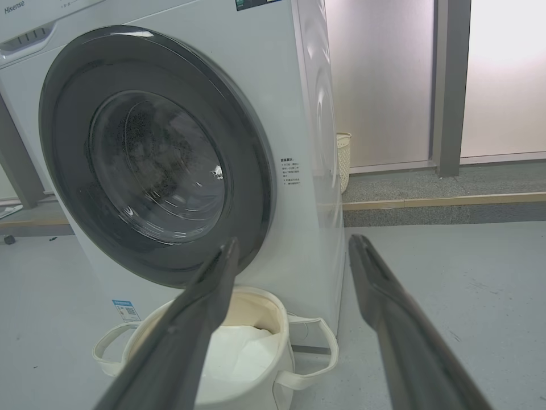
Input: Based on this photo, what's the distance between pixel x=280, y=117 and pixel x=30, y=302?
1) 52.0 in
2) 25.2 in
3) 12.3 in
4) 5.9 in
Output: 1
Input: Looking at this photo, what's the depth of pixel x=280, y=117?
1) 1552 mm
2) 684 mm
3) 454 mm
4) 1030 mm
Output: 3
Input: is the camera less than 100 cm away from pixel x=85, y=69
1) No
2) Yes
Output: 2
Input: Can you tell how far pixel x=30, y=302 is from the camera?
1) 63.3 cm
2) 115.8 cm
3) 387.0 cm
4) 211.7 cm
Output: 2
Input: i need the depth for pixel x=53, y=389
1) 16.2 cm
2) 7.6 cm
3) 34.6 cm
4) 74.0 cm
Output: 4
